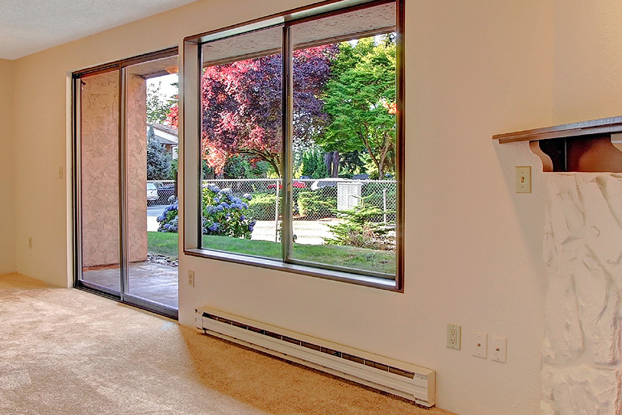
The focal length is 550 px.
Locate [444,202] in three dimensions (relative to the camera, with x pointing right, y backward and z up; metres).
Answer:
(0.62, -2.59, 0.03)

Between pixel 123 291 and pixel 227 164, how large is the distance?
168 cm

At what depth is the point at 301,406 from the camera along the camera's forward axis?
8.75ft

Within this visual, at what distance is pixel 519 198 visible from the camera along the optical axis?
7.75 ft

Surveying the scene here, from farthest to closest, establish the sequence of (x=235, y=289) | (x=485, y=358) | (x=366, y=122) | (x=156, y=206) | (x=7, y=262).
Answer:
(x=7, y=262) > (x=156, y=206) > (x=235, y=289) > (x=366, y=122) > (x=485, y=358)

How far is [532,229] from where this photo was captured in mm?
2332

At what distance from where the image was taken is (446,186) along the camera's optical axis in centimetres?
258

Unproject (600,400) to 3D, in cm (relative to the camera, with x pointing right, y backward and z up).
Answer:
(96, -193, -64)

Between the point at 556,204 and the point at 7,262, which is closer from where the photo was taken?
the point at 556,204

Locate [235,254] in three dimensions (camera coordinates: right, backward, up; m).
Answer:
(-0.51, -3.74, -0.31)

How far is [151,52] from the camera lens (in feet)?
13.6

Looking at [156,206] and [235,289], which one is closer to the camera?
[235,289]

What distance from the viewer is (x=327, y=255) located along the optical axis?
3.26 m

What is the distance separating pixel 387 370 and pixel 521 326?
702mm

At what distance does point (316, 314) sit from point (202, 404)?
0.80 metres

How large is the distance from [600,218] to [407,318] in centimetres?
112

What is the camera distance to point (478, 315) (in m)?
2.52

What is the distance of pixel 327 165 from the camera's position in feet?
10.6

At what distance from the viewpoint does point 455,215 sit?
256 cm

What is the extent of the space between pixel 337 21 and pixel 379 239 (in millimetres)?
1267

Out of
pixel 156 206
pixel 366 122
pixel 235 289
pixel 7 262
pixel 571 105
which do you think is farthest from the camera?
pixel 7 262

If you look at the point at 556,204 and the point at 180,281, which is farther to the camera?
the point at 180,281

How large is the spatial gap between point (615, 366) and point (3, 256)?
5727mm
